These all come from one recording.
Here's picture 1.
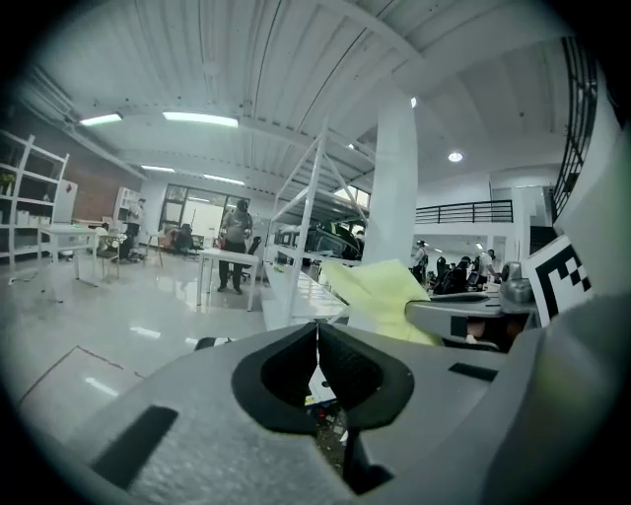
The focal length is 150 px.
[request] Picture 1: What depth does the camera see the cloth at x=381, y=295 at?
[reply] 17 centimetres
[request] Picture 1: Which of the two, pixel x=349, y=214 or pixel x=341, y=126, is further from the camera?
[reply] pixel x=341, y=126
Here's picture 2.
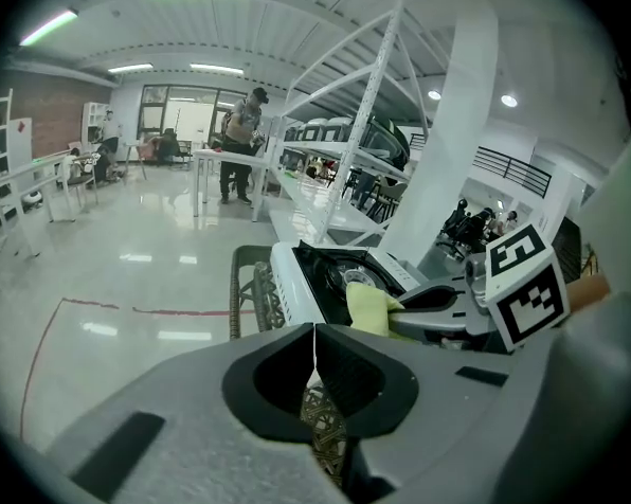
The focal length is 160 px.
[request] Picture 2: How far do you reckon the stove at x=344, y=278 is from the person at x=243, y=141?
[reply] 242 centimetres
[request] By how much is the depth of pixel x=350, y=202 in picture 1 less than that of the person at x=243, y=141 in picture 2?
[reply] 80 centimetres
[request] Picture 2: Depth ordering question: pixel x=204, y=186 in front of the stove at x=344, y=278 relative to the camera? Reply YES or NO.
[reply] NO
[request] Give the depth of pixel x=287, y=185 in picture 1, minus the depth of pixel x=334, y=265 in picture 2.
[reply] 157 centimetres
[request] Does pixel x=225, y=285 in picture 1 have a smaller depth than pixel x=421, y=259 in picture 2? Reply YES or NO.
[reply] NO
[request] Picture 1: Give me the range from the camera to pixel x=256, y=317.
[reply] 179 centimetres
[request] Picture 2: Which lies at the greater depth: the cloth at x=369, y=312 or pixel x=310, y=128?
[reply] pixel x=310, y=128
